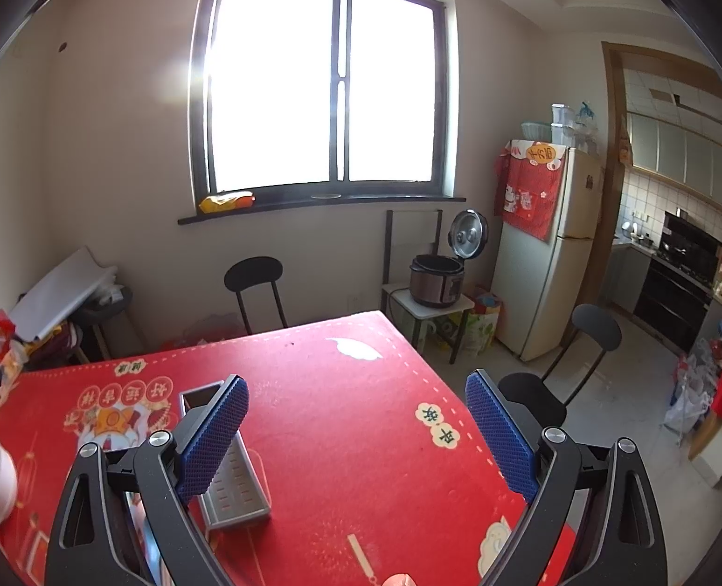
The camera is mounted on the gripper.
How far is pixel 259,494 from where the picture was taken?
I'd say 30.1 centimeters.
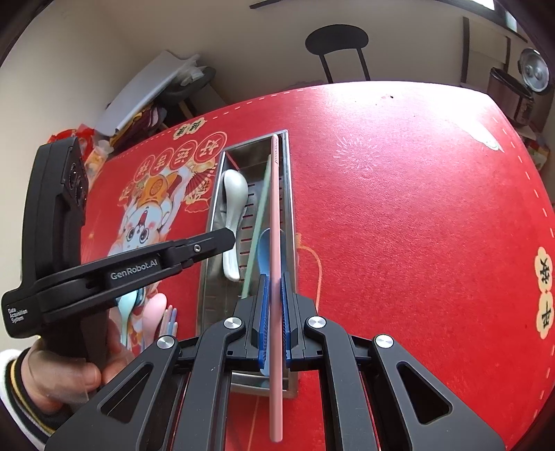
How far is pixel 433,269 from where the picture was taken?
I'd say 16.2 centimeters.
